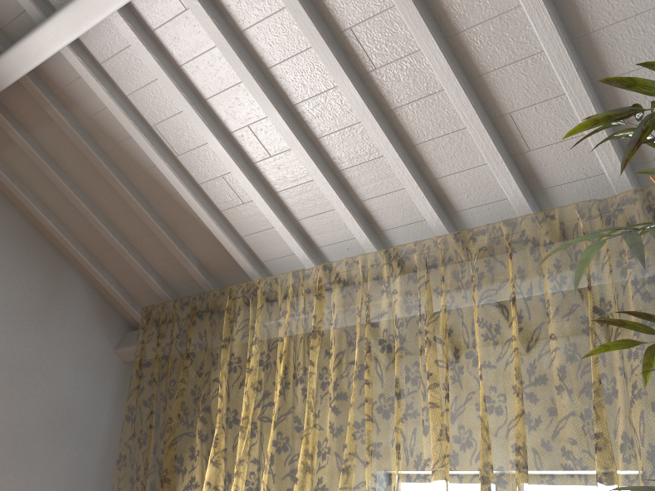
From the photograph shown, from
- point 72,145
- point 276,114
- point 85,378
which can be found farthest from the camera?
point 85,378

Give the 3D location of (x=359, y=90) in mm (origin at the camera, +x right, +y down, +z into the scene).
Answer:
(139, -669, 3205)

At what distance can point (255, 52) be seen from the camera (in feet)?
10.9

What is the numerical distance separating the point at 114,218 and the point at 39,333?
3.27 ft

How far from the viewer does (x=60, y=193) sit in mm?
4619

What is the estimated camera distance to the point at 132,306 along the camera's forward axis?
16.9 ft

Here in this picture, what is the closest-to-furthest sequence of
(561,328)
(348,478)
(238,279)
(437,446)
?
(238,279), (561,328), (437,446), (348,478)

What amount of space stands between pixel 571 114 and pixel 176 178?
81.7 inches

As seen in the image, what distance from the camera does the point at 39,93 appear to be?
155 inches

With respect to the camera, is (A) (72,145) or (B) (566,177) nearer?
(B) (566,177)

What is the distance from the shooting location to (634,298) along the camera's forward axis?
33.3 ft

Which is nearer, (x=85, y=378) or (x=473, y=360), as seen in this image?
(x=85, y=378)

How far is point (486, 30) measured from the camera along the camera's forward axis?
288 cm

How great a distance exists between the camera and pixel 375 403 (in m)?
12.6

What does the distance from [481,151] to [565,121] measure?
14.1 inches

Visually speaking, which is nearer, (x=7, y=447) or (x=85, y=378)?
(x=7, y=447)

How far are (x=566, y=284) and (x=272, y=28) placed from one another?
810 centimetres

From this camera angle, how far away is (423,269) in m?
12.4

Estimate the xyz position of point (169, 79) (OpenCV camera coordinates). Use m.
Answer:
(-0.76, -0.80, 3.54)

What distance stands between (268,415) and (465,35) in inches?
457

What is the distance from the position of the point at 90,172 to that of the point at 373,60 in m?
2.05

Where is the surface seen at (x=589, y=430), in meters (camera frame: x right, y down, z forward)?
(3.62, 2.57, 10.33)

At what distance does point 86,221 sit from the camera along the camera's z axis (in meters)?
4.72
